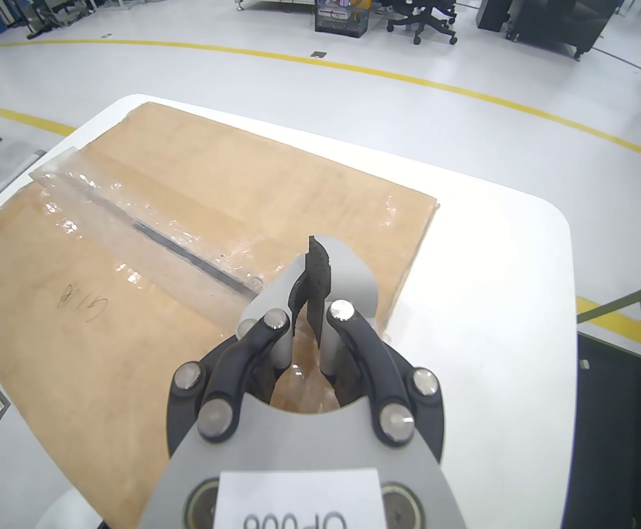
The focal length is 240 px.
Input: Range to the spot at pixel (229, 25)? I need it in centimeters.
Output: 239.5
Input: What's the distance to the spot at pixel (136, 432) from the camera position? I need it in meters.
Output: 0.106
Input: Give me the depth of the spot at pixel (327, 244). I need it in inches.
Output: 4.4
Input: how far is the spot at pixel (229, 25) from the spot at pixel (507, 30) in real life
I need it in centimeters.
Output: 299.3
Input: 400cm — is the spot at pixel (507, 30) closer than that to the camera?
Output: yes
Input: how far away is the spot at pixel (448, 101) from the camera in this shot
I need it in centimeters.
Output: 159.6
